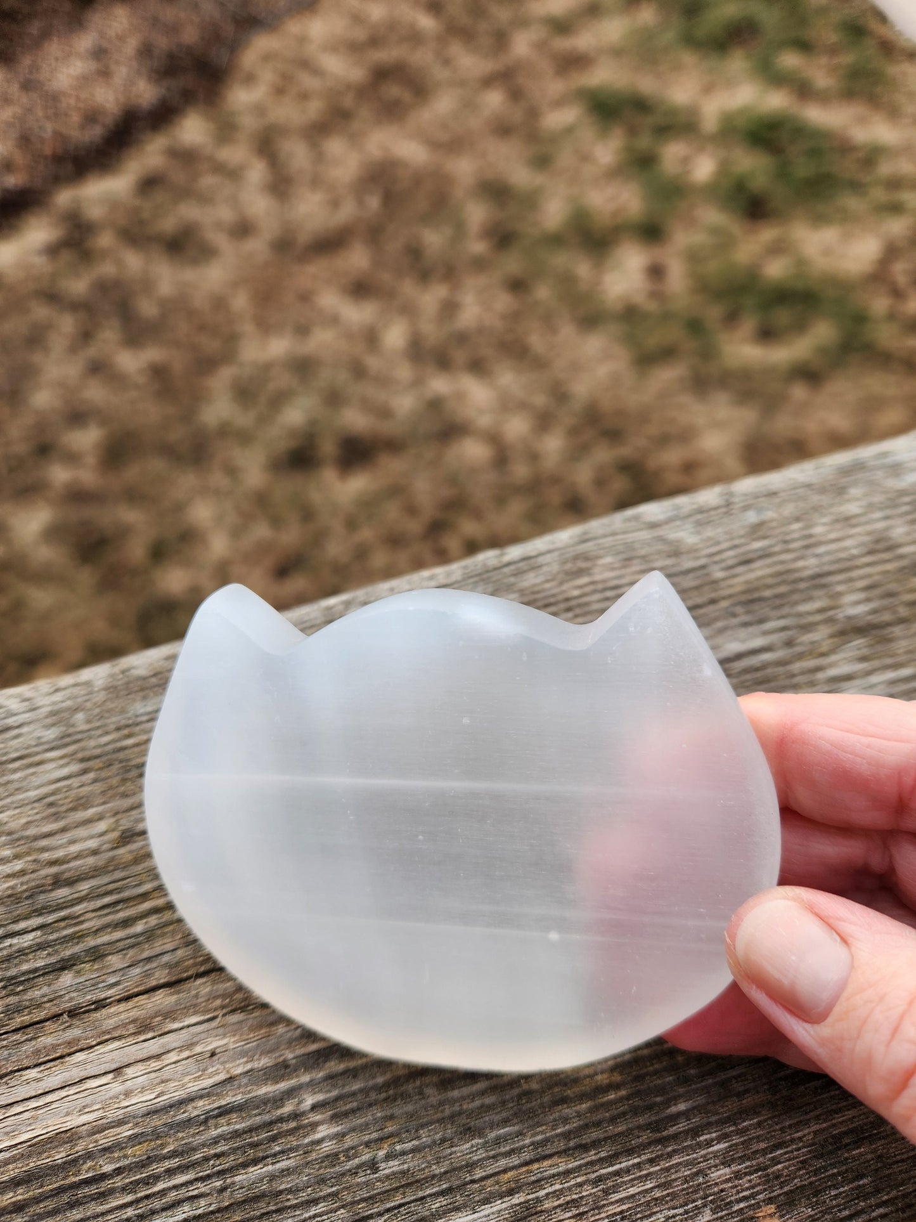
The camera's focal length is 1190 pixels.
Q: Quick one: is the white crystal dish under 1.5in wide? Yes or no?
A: no
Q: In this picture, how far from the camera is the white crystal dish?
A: approx. 5.8in
